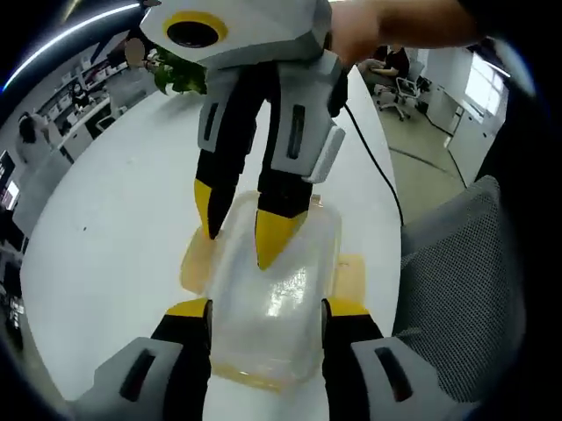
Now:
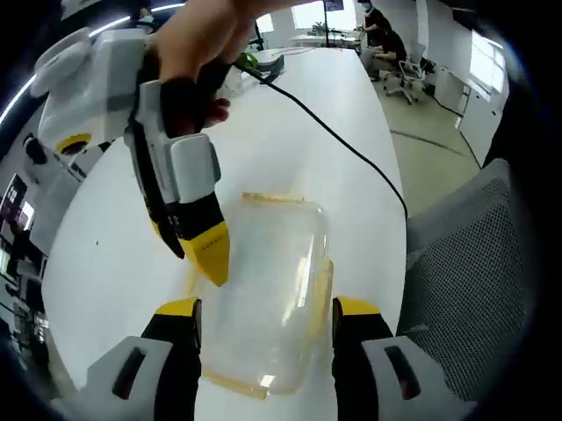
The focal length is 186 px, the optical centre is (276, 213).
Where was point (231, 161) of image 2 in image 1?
hidden
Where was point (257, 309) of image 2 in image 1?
[269, 303]
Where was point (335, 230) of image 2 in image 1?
[341, 231]
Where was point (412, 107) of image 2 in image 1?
[403, 123]
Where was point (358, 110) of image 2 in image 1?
[360, 123]
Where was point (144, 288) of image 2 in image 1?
[141, 280]
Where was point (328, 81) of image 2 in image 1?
hidden
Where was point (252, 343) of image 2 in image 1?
[263, 338]
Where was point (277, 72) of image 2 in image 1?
hidden
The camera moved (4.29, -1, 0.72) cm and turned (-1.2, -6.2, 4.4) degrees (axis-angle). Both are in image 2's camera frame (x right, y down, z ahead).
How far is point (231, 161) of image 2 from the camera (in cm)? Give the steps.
Match in image 1: hidden, so can't triangulate
Estimated depth ≈ 33.5 cm
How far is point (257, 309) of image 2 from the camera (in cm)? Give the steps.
Match in image 1: (269, 303)
Lens distortion: too large to triangulate
Estimated depth ≈ 19.3 cm
